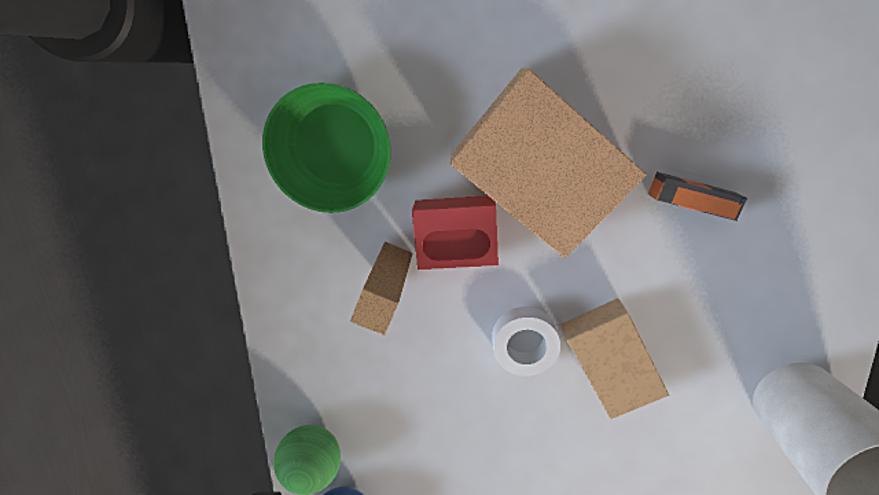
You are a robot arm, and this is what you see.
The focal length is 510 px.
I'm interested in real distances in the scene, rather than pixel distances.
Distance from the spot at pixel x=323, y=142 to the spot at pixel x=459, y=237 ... 4.8 inches
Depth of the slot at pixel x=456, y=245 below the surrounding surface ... 0.3 inches
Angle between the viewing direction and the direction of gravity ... 20 deg
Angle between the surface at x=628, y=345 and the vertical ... 90 deg
